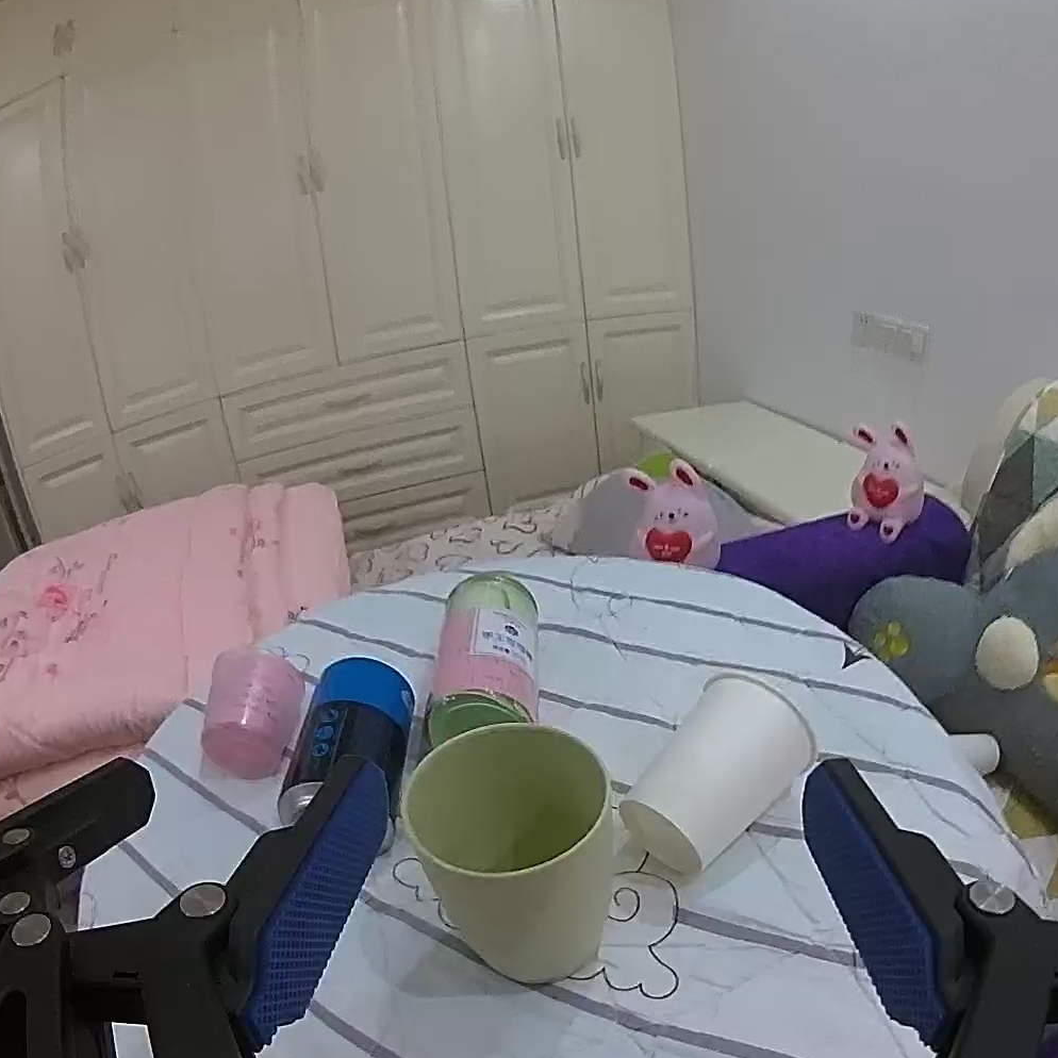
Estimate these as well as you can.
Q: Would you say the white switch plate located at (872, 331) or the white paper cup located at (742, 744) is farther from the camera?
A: The white switch plate
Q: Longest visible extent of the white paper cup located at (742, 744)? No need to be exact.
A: 10 centimeters
